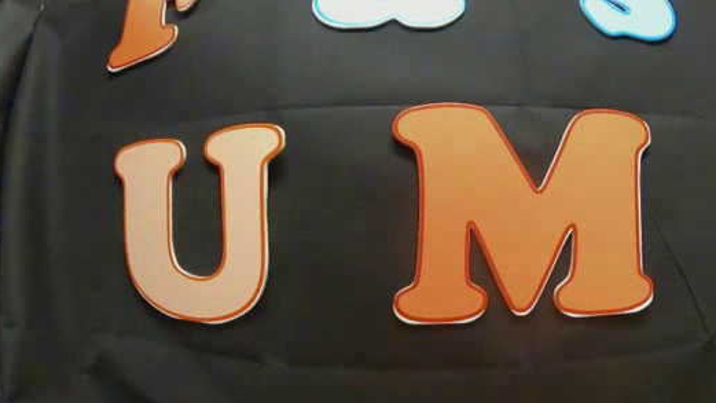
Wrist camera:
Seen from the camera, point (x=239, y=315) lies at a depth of 57.5 cm.
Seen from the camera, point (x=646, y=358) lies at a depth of 51.1 cm.
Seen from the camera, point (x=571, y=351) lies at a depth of 52.9 cm.
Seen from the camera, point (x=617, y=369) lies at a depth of 52.2 cm.
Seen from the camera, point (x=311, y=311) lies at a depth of 56.2 cm.
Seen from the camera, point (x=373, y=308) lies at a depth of 55.3 cm.
